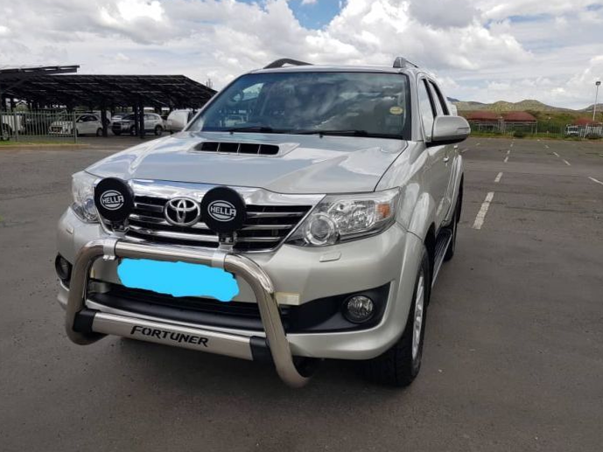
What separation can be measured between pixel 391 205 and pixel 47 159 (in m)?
15.9

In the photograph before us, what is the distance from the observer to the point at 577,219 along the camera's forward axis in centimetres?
845

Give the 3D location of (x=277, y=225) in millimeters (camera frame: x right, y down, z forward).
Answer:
(-104, -4, 2427)

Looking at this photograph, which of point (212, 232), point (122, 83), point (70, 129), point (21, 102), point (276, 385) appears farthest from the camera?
point (21, 102)

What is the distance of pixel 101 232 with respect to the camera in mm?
2667

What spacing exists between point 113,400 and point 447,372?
188 cm

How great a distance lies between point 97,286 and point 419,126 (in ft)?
7.14

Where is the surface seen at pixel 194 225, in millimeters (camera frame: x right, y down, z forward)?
(-475, -4, 2458)

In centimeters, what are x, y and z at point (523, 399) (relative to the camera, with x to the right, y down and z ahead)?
(118, 93, 295)

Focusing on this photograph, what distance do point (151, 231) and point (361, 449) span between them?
1.38m

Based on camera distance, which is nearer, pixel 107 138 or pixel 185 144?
pixel 185 144

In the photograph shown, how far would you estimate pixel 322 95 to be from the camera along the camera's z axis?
3.84 metres

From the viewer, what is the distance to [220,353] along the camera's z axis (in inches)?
95.8

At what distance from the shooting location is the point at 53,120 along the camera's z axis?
78.6ft

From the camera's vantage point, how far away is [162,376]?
311 centimetres

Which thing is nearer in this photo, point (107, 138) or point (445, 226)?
point (445, 226)

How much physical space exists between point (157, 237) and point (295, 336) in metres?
0.78

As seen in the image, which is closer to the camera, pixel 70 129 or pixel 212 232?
pixel 212 232

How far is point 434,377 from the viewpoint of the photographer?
3.19 meters

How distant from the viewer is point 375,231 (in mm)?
2516

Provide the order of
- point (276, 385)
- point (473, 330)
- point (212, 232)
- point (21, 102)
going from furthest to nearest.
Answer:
point (21, 102) > point (473, 330) > point (276, 385) > point (212, 232)

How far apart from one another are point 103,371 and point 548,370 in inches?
103

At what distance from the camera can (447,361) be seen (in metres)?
3.40
